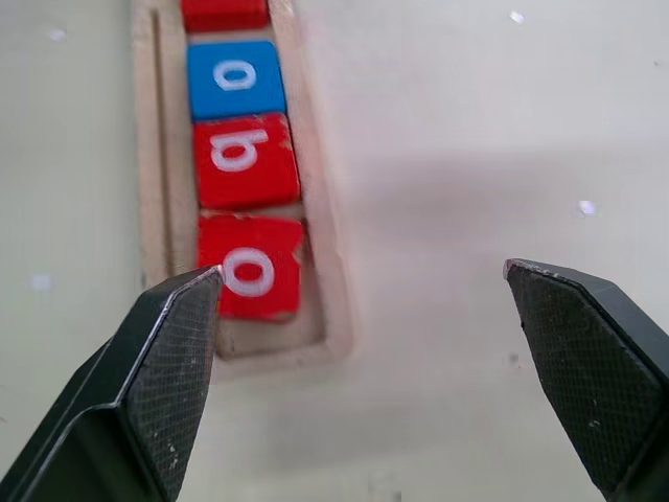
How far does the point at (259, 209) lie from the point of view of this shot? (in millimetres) Close to 132mm.
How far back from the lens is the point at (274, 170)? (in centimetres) Around 13.4cm.
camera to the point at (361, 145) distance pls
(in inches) The point at (361, 145) sits about 5.8in away.
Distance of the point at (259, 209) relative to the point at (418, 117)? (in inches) Looks like 2.8in.
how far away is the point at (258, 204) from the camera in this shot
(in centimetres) 13.2cm from the camera.
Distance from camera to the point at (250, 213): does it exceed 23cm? Nope
